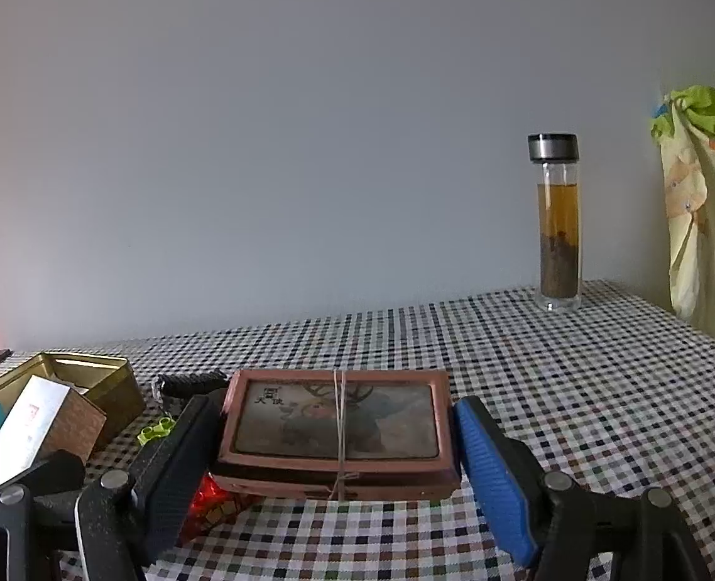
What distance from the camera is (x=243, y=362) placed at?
40.2 centimetres

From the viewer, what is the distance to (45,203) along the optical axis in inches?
17.90

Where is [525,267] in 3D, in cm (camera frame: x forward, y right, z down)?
(49.5, 23.2, -3.1)

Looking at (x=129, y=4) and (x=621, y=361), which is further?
(x=129, y=4)

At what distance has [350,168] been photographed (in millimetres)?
458

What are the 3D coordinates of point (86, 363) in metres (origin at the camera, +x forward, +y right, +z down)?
(0.337, -0.292, 0.079)

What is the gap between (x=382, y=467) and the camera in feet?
0.308

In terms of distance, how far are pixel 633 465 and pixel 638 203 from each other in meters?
0.456

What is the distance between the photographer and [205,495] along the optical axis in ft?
0.594

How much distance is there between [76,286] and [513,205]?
661 millimetres

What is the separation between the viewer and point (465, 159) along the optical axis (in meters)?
0.454

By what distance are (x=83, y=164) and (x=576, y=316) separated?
688 mm

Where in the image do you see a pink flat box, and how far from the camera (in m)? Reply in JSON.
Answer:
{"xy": [328, 424], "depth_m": 0.105}

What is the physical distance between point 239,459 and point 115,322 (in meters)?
0.542

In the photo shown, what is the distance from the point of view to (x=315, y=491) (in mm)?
94

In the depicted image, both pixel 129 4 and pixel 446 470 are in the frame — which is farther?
pixel 129 4

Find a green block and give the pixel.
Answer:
[157, 428]

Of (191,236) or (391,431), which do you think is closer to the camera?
(391,431)

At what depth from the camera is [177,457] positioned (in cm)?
7.6
